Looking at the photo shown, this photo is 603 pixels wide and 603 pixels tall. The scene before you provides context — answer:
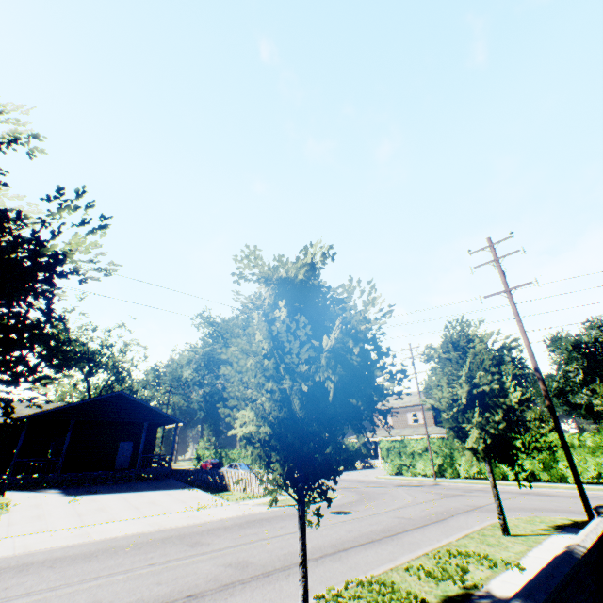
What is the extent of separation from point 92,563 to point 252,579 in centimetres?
486

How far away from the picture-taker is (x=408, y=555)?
27.7 feet

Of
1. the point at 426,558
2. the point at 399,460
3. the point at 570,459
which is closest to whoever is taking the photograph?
the point at 426,558

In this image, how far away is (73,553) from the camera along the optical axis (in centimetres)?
930

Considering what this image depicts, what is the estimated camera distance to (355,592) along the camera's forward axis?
610 cm

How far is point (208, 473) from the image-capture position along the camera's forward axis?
26.0 meters

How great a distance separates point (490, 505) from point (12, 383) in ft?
62.7

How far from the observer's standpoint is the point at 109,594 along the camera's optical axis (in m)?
6.53

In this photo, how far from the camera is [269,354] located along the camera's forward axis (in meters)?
6.09

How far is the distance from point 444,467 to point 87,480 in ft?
91.6

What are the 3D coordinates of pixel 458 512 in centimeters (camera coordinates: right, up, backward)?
(700, -939, -1345)

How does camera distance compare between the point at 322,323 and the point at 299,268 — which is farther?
the point at 299,268

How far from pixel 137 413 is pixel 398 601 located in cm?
2454

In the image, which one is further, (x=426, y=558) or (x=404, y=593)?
(x=426, y=558)

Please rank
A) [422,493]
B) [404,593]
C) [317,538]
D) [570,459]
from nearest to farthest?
1. [404,593]
2. [317,538]
3. [570,459]
4. [422,493]

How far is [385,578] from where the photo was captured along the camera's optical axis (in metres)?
6.59

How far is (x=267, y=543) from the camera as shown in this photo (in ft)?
32.2

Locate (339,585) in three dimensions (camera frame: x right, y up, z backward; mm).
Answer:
(849, -6323, -6711)

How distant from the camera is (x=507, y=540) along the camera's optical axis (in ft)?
29.8

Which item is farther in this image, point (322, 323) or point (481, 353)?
point (481, 353)

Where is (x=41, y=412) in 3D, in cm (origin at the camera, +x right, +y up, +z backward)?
(-1761, -751, -2045)

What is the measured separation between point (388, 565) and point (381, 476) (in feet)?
83.4

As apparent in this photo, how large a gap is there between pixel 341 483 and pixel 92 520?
1810 cm
